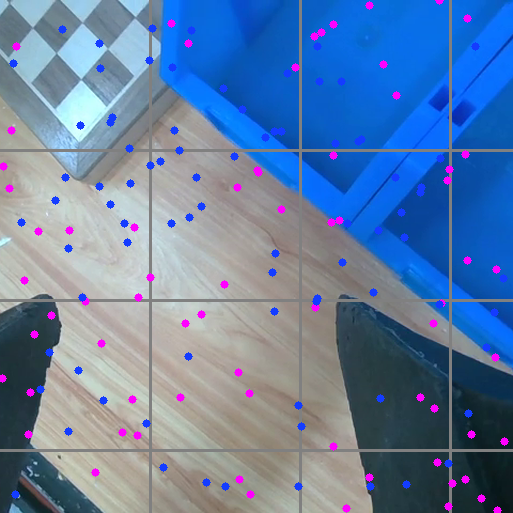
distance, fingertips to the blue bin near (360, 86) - 0.24 m
